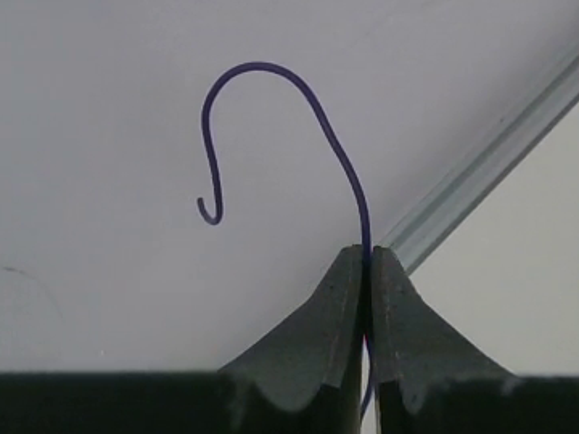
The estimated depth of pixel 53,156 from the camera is 32.1 cm.
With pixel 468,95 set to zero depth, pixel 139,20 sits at -27.1 cm.
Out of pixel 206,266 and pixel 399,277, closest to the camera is pixel 399,277.
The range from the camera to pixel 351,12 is 38.9 cm.
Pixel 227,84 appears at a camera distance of 36.3 cm.
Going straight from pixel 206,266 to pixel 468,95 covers 28.7 cm.
